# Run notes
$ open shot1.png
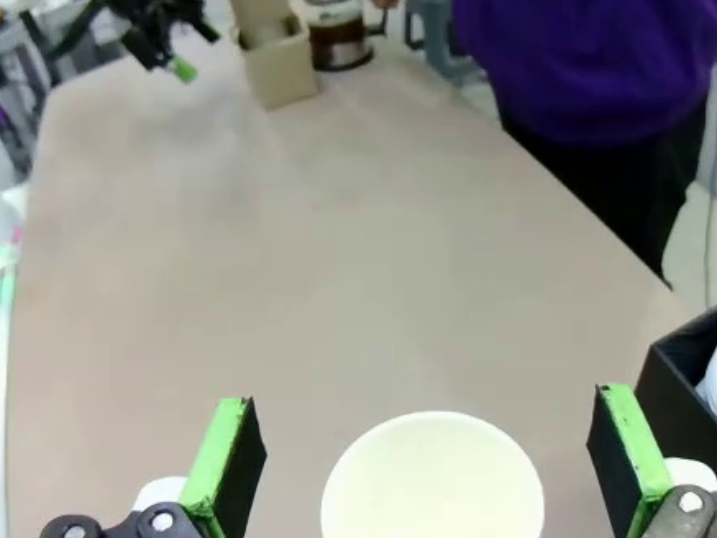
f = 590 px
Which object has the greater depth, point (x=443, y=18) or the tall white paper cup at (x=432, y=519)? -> Point (x=443, y=18).
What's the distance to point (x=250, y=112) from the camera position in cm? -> Approx. 79.8cm.
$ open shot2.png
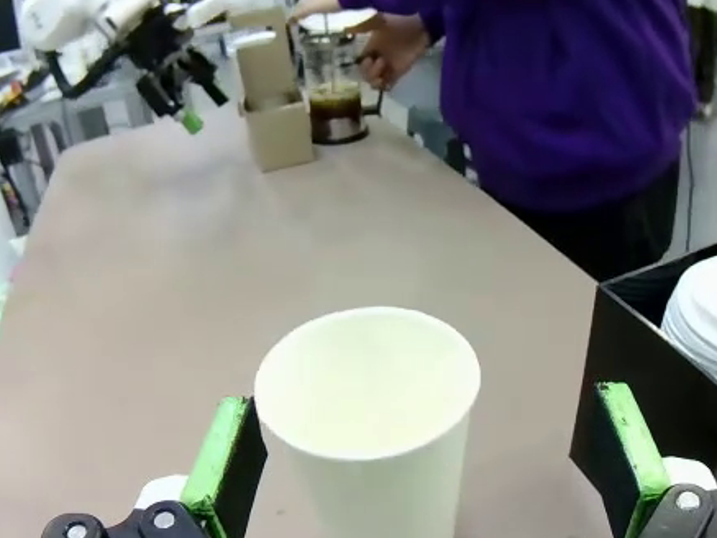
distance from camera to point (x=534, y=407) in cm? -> Approx. 42.2cm.
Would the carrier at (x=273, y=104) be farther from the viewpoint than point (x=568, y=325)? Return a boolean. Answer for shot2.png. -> True
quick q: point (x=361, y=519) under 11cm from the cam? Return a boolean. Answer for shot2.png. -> False
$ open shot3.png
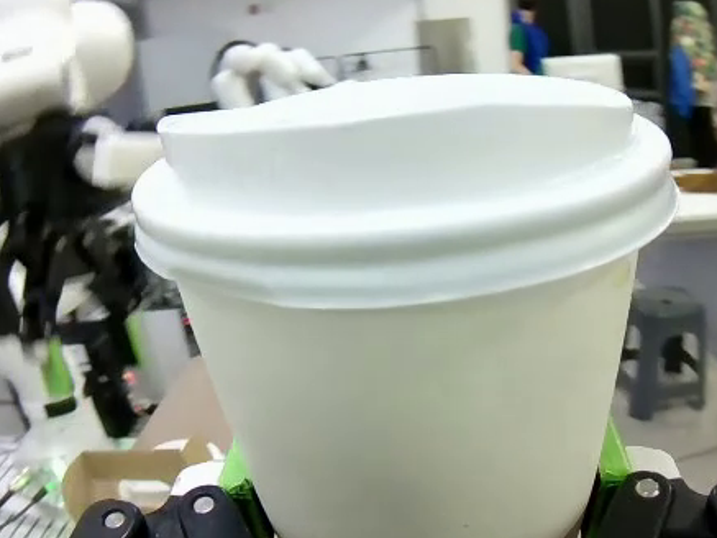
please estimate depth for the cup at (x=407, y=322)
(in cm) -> Approx. 6.5cm.
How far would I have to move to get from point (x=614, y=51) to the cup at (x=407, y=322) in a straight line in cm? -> Approx. 661.4cm.
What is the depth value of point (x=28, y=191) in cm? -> Approx. 33.4cm.
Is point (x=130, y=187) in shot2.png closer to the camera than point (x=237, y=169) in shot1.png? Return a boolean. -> False
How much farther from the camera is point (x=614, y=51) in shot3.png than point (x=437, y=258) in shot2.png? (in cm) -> 503.0cm.
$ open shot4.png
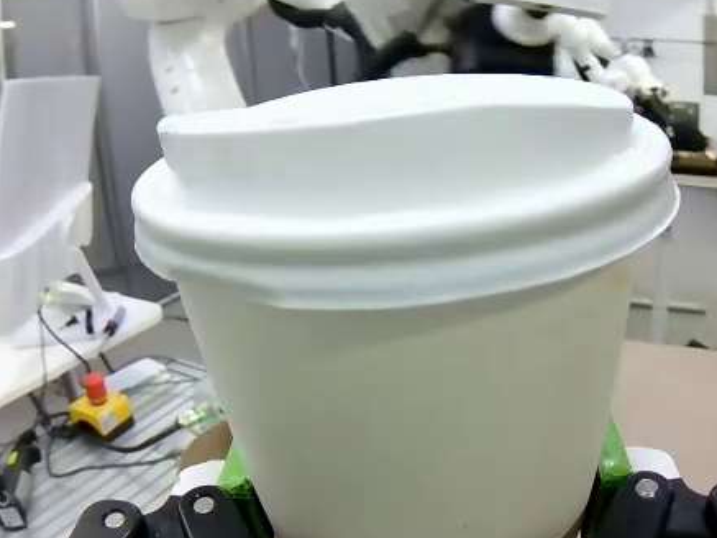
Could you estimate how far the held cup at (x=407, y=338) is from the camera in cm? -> Approx. 6.7cm.
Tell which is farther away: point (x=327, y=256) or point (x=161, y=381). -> Point (x=161, y=381).
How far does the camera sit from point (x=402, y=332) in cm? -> Approx. 6.7cm.
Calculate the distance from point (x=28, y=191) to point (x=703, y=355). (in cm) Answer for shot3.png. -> Approx. 232.1cm.
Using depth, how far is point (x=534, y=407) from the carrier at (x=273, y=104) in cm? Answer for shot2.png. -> Approx. 64.5cm.
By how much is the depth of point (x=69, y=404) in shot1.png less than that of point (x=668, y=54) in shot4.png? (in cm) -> 449.3cm.
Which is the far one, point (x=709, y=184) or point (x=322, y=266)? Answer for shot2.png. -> Point (x=709, y=184).
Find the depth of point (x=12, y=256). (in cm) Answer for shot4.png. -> Approx. 76.1cm.
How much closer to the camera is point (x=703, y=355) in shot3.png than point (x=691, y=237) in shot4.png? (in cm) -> 176.9cm.
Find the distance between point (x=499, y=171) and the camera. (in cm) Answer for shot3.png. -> Approx. 6.2cm.
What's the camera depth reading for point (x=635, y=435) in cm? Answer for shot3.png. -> Approx. 203.9cm.
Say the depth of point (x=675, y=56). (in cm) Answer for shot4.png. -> Approx. 495.9cm.
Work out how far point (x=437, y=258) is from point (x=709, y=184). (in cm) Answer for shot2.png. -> Approx. 273.3cm.
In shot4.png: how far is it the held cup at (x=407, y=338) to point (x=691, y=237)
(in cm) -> Approx. 442.4cm.
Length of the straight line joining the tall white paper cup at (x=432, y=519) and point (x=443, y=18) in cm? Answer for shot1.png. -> Approx. 229.2cm.
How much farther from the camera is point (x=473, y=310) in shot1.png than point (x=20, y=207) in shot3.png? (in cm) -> 16.5cm.
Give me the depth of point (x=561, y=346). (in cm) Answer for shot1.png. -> Approx. 45.8cm.
